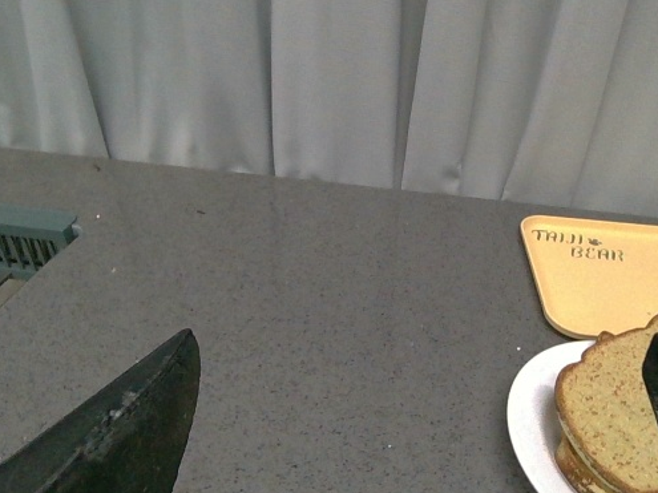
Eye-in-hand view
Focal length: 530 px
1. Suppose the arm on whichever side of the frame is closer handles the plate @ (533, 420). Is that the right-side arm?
yes
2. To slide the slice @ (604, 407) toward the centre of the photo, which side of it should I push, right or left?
right
